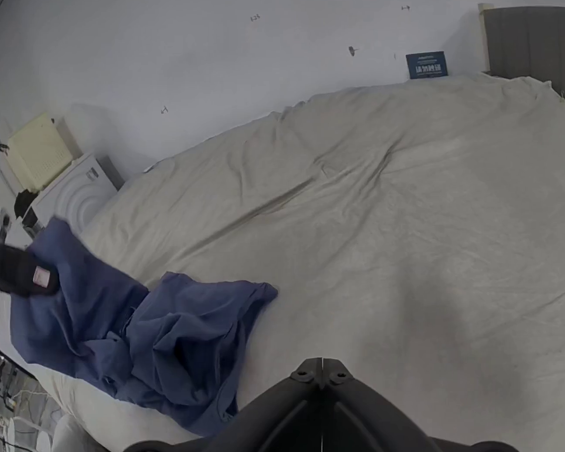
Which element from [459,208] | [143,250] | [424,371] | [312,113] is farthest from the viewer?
[312,113]

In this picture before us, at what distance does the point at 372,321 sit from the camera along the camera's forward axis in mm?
192

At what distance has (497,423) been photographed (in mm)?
84

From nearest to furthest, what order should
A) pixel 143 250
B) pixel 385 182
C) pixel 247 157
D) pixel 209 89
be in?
pixel 385 182
pixel 143 250
pixel 247 157
pixel 209 89

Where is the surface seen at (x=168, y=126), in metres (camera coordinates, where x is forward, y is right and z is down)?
(1.255, -0.649, -0.560)

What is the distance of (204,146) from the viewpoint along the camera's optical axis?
1.018 m

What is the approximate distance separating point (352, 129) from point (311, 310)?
0.428m

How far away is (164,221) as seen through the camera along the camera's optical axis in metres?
0.536

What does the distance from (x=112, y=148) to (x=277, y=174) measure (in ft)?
5.104

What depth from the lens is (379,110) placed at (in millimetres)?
555

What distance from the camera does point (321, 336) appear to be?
7.95 inches

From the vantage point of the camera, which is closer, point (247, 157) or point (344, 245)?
point (344, 245)

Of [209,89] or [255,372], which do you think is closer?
[255,372]

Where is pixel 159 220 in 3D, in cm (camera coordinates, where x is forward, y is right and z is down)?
(55.7, -29.8, -1.9)

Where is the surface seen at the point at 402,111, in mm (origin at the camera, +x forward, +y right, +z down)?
(503, 271, -281)

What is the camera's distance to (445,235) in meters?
0.221

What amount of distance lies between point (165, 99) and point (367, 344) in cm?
143.4

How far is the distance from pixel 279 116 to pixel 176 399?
2.907 ft

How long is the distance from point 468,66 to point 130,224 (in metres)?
1.419

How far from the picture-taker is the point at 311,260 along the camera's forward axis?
0.276 m

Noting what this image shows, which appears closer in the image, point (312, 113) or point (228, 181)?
point (228, 181)

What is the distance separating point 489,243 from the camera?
0.620 ft

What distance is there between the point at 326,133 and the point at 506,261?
0.460m
